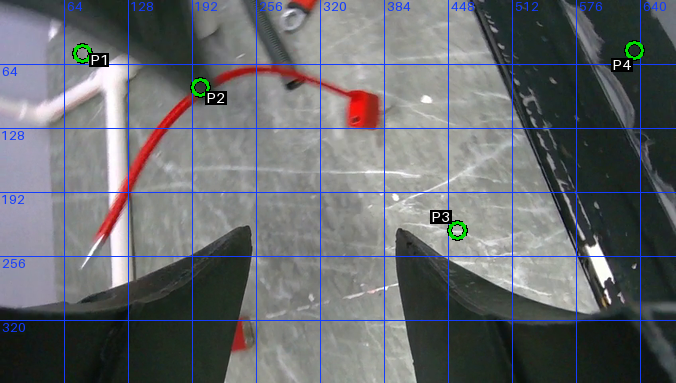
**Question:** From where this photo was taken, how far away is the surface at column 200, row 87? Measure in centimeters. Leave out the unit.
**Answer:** 18.0

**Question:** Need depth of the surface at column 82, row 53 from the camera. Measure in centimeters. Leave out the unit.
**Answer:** 61.5

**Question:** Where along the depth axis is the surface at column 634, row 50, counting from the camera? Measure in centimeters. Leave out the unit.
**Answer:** 29.0

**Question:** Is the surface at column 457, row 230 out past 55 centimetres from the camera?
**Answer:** nope

